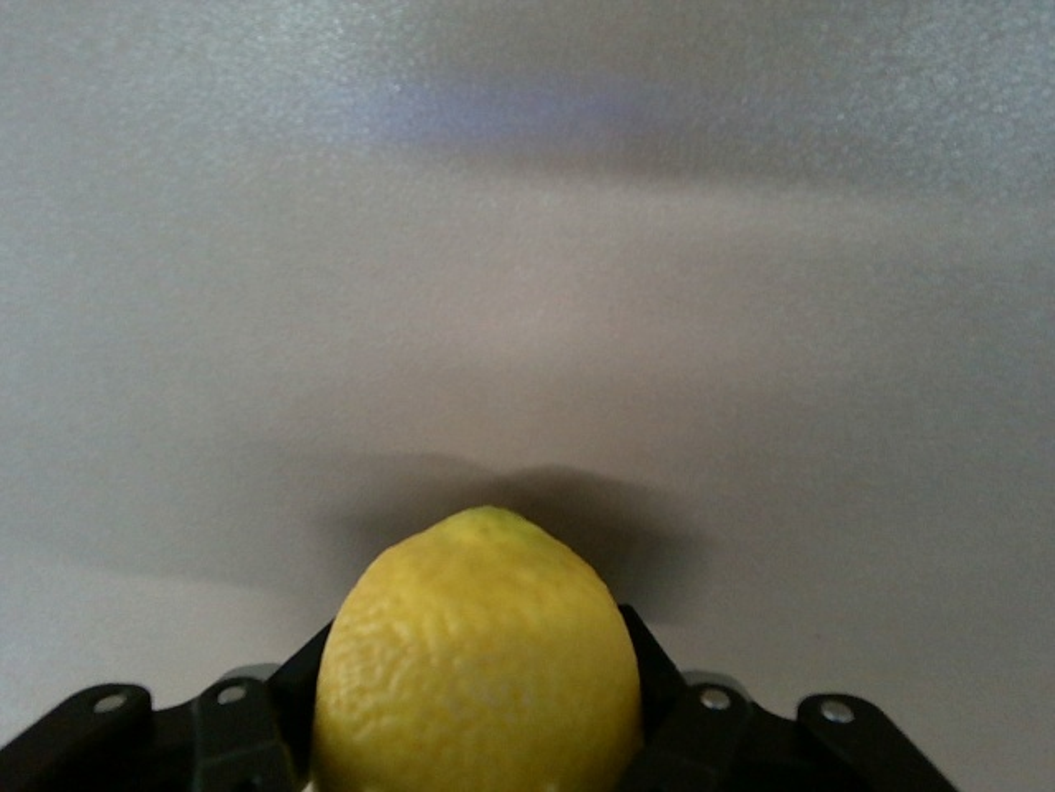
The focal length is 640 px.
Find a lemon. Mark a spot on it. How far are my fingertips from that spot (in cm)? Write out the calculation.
Where the fingertips would meet: at (492, 644), depth ≈ 16.4 cm
Lemon: at (478, 672), depth ≈ 9.6 cm
Ahead = object depth - fingertip depth = 9.6 - 16.4 = -6.8 cm
Right of the fingertips ≈ 0.2 cm
Down from the fingertips ≈ -2.2 cm
Straight-line distance = √(ahead² + right² + down²) = √((-6.8)² + 0.2² + (-2.2)²) = 7.1 cm
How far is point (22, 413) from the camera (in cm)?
15.0
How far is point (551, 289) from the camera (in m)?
0.121
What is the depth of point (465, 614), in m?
0.102
